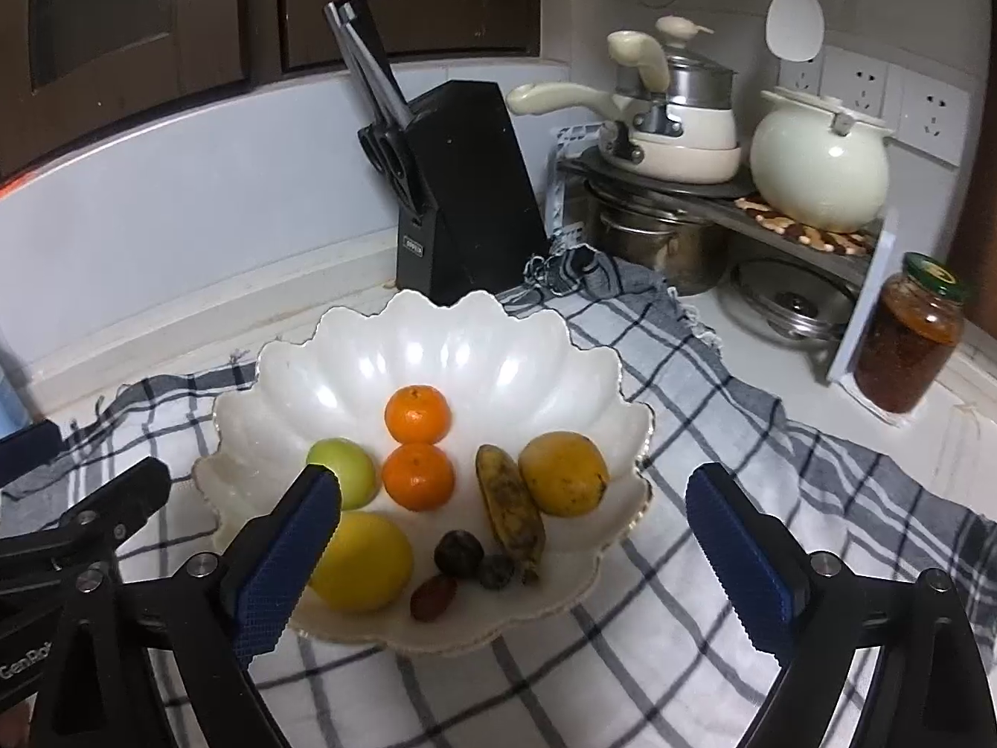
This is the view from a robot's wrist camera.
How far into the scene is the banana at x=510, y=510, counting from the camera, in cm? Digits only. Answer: 25.4
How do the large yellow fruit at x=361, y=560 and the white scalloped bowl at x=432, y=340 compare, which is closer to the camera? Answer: large yellow fruit
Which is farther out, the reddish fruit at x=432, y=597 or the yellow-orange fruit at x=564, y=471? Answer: yellow-orange fruit
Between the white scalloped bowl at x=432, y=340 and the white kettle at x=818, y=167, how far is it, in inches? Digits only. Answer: 15.4
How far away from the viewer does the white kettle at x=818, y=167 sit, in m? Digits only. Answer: 0.340
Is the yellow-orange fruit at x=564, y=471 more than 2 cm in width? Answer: yes
